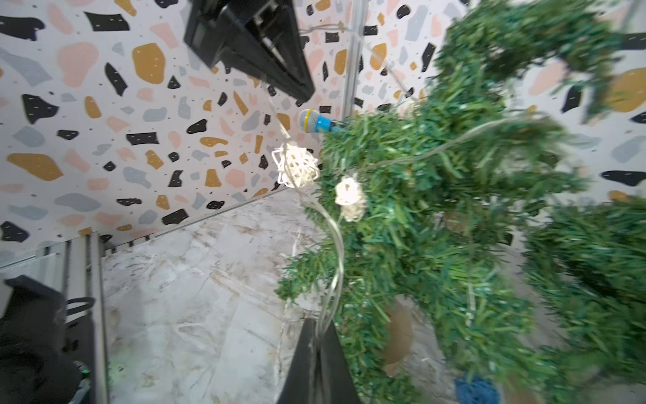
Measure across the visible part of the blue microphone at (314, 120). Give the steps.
Physical span: about 8.3 cm
Endpoints: (298, 120), (335, 120)
Apparent span = 335 - 298 = 37 px
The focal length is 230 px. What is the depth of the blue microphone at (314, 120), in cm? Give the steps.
Distance = focal length * physical span / apparent span = 230 * 8.3 / 37 = 51.6 cm
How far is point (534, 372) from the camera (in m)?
0.172
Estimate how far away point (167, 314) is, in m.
0.357
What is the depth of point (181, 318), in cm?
35.4
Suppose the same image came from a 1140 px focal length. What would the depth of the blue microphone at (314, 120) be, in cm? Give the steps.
Distance = focal length * physical span / apparent span = 1140 * 8.3 / 37 = 255.7 cm
